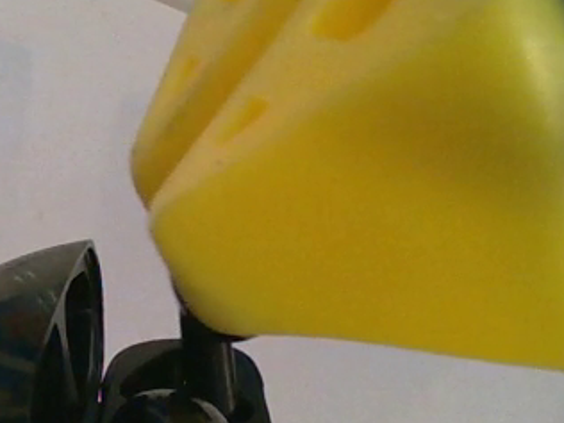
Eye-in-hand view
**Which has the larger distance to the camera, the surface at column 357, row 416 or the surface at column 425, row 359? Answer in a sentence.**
The surface at column 425, row 359 is more distant.

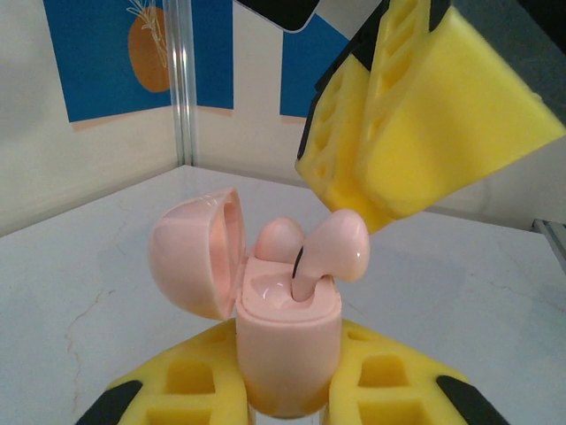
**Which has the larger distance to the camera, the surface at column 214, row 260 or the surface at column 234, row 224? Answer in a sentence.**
The surface at column 234, row 224 is more distant.

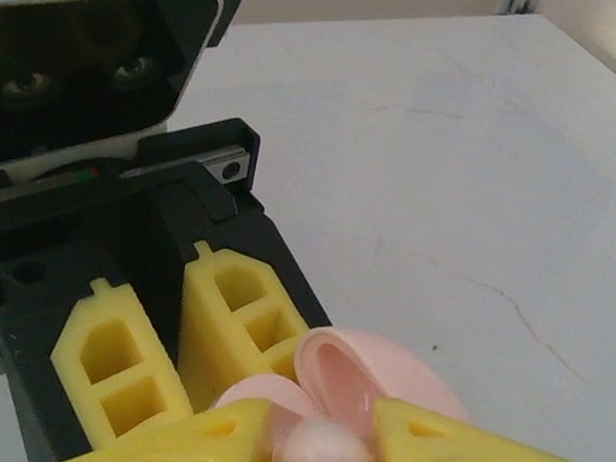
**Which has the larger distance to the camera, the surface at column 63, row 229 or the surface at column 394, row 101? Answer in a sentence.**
The surface at column 394, row 101 is more distant.

